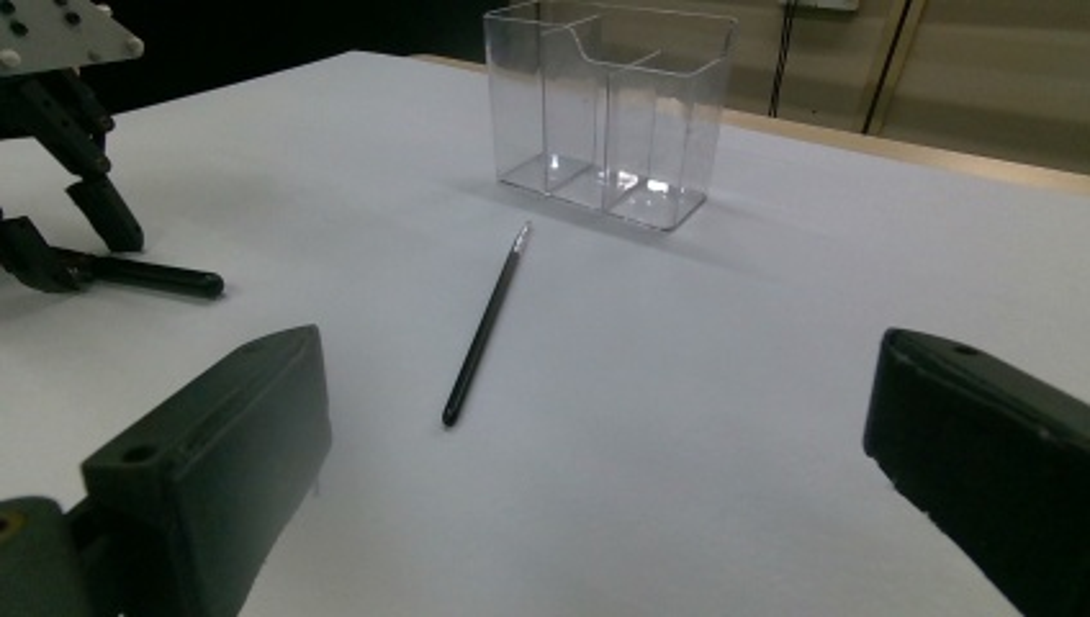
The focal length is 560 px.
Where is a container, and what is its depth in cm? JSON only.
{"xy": [607, 73], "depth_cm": 27.9}
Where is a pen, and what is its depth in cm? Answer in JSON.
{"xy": [474, 353], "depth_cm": 23.1}
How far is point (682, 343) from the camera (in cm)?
23.8
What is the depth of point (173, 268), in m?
0.27
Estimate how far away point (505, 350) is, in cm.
23.7
